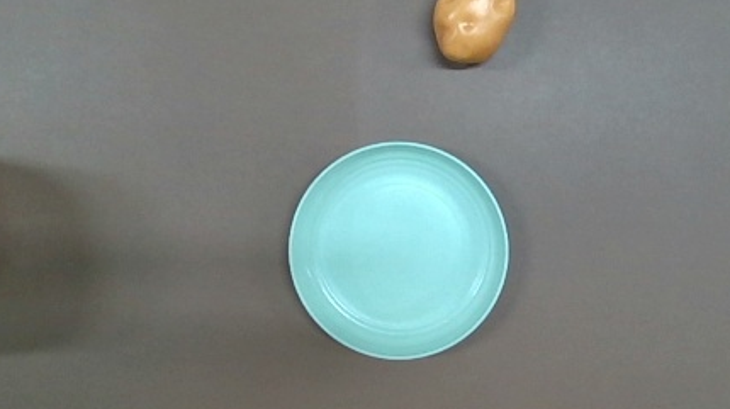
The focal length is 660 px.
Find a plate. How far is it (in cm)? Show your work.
Pixel: (401, 248)
Edge pixels: (289, 251), (510, 251)
Apparent size = 510 - 289 = 221 px
True size: about 19.9 cm
Depth = focal length * true size / apparent size = 660 * 19.9 / 221 = 59.4 cm
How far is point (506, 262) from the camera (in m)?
0.590
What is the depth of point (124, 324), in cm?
62.2
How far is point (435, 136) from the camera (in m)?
0.605
